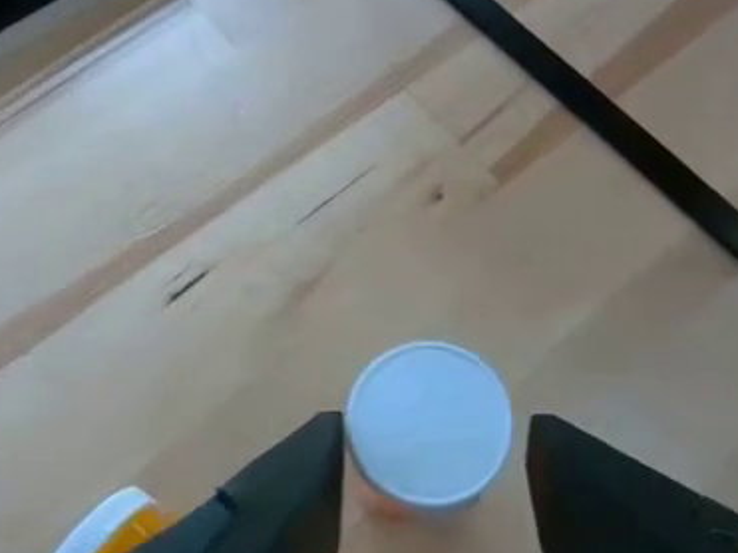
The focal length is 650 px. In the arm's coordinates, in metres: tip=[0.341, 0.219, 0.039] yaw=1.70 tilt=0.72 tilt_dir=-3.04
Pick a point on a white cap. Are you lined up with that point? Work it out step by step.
White cap: pixel (367, 438)
Where the gripper would land if lowered vertically: (447, 445)
Error right in the image ≈ -0.013 m
Error up in the image ≈ -0.001 m
Image right, in the arm's axes = (cos(yaw), sin(yaw)) = (cos(1.70), sin(1.70)) = (-0.129, 0.992)
Image up, in the arm's axes = (-sin(yaw), cos(yaw)) = (-0.992, -0.129)
Move = error right · image right + error up · image up = -0.013 · (-0.129, 0.992) + (-0.001) · (-0.992, -0.129) = (0.003, -0.013) m
Target = tip + move = (0.341, 0.219) + (0.003, -0.013) = (0.344, 0.206) m
Length of the move = √(0.003² + (-0.013)²) = 0.013 m
Lined up (within 0.02 m)? 0.013 < 0.02, so yes
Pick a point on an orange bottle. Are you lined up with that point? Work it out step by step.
Orange bottle: pixel (106, 528)
Where the gripper would land if lowered vertically: (447, 445)
Error right in the image ≈ -0.068 m
Error up in the image ≈ -0.011 m
Image right, in the arm's axes = (cos(yaw), sin(yaw)) = (cos(1.70), sin(1.70)) = (-0.129, 0.992)
Image up, in the arm's axes = (-sin(yaw), cos(yaw)) = (-0.992, -0.129)
Move = error right · image right + error up · image up = -0.068 · (-0.129, 0.992) + (-0.011) · (-0.992, -0.129) = (0.020, -0.066) m
Target = tip + move = (0.341, 0.219) + (0.020, -0.066) = (0.361, 0.153) m
Length of the move = √(0.020² + (-0.066)²) = 0.069 m
Lined up (within 0.02 m)? 0.069 ≥ 0.02, so no
